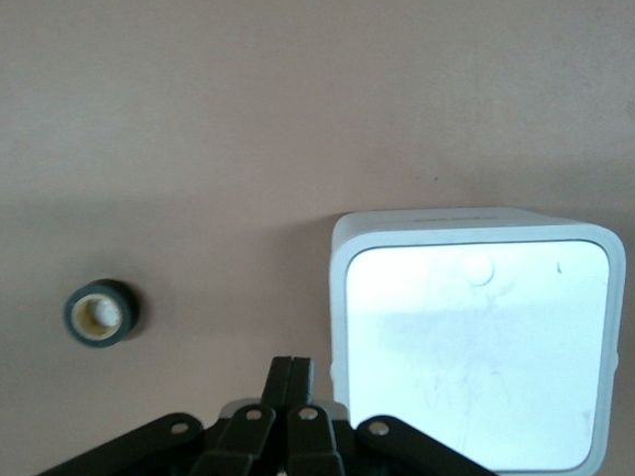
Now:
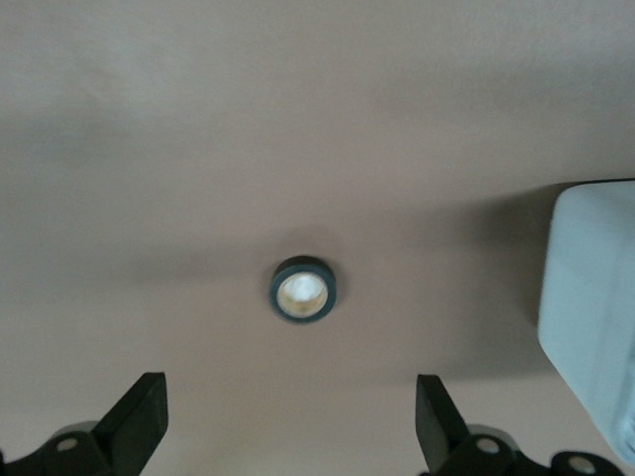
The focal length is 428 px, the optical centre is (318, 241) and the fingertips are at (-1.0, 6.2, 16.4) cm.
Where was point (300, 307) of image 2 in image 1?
[96, 329]
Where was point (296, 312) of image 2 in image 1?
[91, 335]
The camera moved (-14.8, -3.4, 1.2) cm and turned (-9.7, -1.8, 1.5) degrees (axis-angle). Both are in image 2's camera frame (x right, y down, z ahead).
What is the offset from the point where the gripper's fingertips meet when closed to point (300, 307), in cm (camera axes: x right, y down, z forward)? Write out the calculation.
Match in image 1: (96, 329)
Lens distortion: small
Corrected for the turn = (96, 329) rotated by (9.7, 1.8, -1.5) degrees = (119, 260)
Disparity in x = 119 - 300 = -181 px
Pixels from centre = 119 - 318 = -199 px
Depth = (focal length × move right - pixels from centre × move ahead) / disparity = (428 × (-14.8) - (-199) × 1.2) / (-181) = (-6334.4 - (-238.8)) / (-181) = -6095.6 / (-181) = 33.7 cm
Right of the camera = (x - centre x) × depth / focal length = (300 - 318) × 33.7 / 428 = -1.4 cm
Down from the camera = (y - centre y) × depth / focal length = (307 - 241) × 33.7 / 428 = 5.2 cm
From the fingertips = (right, down, depth) - fingertips = (-1.4, 5.2, 33.7) - (-1.0, 6.2, 16.4) = (-0.4, -1.0, 17.3) cm
Between the fingers? no
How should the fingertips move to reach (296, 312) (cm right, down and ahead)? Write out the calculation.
Match in image 1: (91, 335)
Lens distortion: small
Corrected for the turn = (91, 335) rotated by (9.7, 1.8, -1.5) degrees = (114, 266)
Disparity in x = 114 - 296 = -182 px
Pixels from centre = 114 - 318 = -204 px
Depth = (focal length × move right - pixels from centre × move ahead) / disparity = (428 × (-14.8) - (-204) × 1.2) / (-182) = (-6334.4 - (-244.8)) / (-182) = -6089.6 / (-182) = 33.5 cm
Right of the camera = (x - centre x) × depth / focal length = (296 - 318) × 33.5 / 428 = -1.7 cm
Down from the camera = (y - centre y) × depth / focal length = (312 - 241) × 33.5 / 428 = 5.6 cm
From the fingertips = (right, down, depth) - fingertips = (-1.7, 5.6, 33.5) - (-1.0, 6.2, 16.4) = (-0.7, -0.6, 17.1) cm
Between the fingers? no
